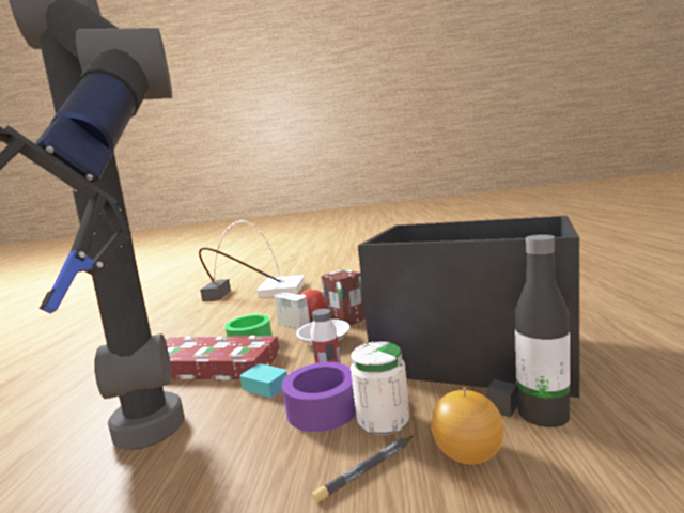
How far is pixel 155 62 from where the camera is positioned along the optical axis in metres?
0.45

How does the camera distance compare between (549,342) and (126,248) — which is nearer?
(549,342)

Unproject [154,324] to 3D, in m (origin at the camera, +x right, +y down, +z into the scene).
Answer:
(-0.494, 0.179, 1.082)

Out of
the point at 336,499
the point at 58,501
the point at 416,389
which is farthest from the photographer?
the point at 416,389

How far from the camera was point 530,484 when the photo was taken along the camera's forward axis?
16.53 inches

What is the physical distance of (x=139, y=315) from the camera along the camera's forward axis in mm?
558

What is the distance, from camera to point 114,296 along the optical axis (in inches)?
21.16

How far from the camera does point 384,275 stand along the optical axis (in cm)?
63.0

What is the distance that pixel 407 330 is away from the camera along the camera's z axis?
635 millimetres

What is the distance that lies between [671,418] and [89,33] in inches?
31.09

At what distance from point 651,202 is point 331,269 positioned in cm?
180.3

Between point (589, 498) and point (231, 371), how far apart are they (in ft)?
1.76

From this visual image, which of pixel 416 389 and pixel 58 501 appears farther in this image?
pixel 416 389

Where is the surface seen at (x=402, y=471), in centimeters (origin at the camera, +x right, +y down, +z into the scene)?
(6.7, 24.0, 45.8)

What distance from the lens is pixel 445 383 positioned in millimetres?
630

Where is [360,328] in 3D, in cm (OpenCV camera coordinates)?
(4.0, 15.6, 88.8)

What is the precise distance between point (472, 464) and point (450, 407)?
0.07 m

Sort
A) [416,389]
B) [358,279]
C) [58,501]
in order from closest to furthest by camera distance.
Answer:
[58,501] → [416,389] → [358,279]

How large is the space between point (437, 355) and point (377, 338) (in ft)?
0.32

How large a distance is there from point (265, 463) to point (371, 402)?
147 millimetres

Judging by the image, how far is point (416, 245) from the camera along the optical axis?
1.963ft

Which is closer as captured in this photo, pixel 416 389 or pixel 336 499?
pixel 336 499

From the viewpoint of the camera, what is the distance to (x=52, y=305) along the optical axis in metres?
0.29
